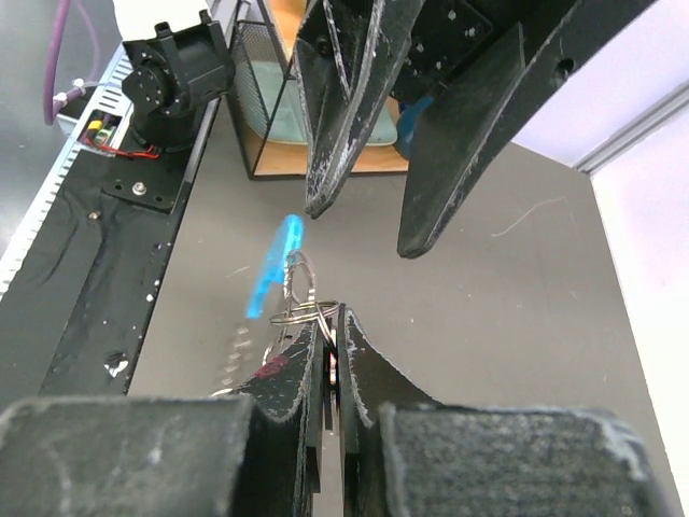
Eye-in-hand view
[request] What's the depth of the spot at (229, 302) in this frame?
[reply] 43.5 centimeters
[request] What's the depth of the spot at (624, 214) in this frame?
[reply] 78.8 centimeters
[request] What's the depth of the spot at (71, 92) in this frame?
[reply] 45.9 centimeters
